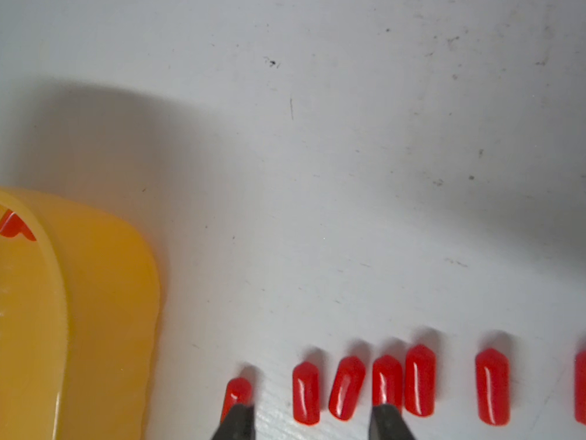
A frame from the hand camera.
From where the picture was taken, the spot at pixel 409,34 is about 158 mm away.
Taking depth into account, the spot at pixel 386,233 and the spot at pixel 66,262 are 124 mm apart.
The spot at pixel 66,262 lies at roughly 148 mm from the camera.
